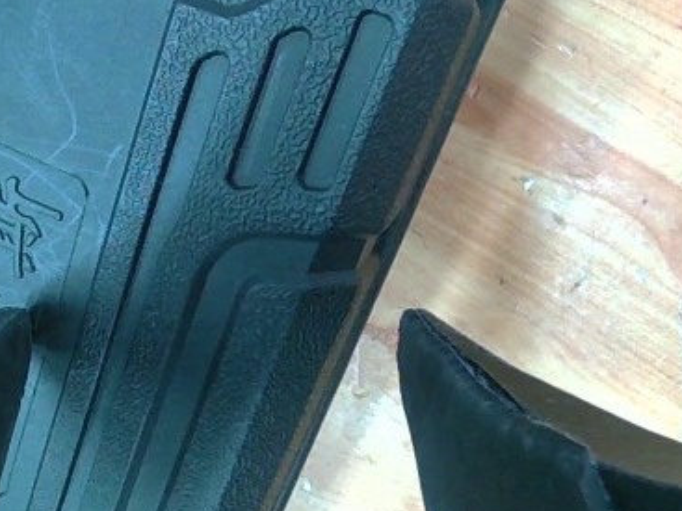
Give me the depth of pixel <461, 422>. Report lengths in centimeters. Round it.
I'd estimate 11 cm.
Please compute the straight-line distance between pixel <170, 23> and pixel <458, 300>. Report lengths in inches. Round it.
Close to 4 in.
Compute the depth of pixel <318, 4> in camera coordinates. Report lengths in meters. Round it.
Close to 0.12 m.
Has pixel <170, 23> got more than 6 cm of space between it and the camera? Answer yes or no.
Yes
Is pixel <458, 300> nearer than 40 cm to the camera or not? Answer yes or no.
Yes
